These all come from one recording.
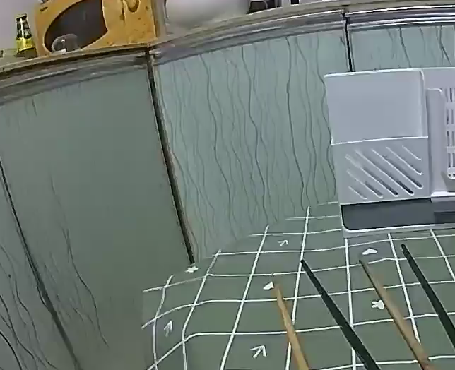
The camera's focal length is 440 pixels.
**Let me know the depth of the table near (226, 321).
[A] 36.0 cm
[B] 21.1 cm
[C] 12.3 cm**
[A] 36.0 cm

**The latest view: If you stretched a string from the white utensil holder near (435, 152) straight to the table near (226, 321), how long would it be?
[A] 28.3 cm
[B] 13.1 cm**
[A] 28.3 cm

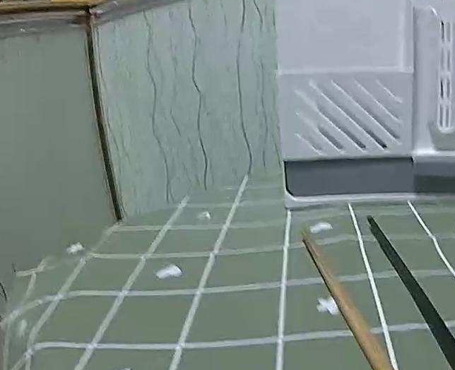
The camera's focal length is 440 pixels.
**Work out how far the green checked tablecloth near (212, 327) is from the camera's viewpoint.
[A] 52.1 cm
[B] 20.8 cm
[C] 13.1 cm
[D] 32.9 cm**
[B] 20.8 cm

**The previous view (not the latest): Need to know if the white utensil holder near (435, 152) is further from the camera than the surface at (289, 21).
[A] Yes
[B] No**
[B] No

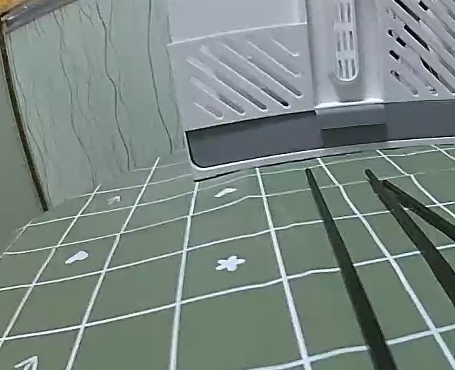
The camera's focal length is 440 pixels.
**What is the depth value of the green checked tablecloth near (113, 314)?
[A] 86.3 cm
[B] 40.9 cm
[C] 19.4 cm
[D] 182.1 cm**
[C] 19.4 cm

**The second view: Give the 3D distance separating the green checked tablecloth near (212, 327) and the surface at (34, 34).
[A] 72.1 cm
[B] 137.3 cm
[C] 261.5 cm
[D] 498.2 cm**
[A] 72.1 cm

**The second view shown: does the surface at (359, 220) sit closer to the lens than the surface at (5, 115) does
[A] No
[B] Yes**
[B] Yes

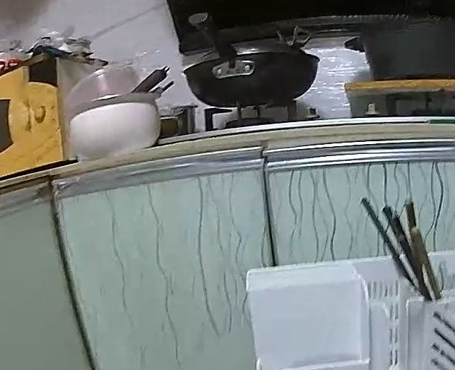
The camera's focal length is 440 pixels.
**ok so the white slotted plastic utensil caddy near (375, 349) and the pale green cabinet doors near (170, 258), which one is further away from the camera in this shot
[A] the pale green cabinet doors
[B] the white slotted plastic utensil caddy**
[A] the pale green cabinet doors

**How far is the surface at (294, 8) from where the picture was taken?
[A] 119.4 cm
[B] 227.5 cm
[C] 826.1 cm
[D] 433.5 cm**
[A] 119.4 cm

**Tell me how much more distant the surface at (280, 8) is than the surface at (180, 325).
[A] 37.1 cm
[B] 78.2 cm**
[A] 37.1 cm

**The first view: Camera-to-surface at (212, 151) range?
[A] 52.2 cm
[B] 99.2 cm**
[B] 99.2 cm

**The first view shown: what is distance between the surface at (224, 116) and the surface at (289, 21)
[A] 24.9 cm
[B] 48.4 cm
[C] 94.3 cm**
[A] 24.9 cm

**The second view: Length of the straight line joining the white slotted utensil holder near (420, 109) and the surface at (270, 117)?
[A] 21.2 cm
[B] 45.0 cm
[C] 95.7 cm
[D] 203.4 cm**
[B] 45.0 cm

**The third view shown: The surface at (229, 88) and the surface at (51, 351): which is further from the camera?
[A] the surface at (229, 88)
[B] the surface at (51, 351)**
[A] the surface at (229, 88)

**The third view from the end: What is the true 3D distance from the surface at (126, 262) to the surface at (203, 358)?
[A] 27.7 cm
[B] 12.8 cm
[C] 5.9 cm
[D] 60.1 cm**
[B] 12.8 cm

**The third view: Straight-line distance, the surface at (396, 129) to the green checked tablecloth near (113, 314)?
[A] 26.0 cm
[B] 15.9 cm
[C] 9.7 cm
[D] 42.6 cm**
[A] 26.0 cm

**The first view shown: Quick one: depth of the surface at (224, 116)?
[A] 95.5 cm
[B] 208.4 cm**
[A] 95.5 cm

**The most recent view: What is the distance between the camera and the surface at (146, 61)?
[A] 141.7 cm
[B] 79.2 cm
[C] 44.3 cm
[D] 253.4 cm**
[A] 141.7 cm

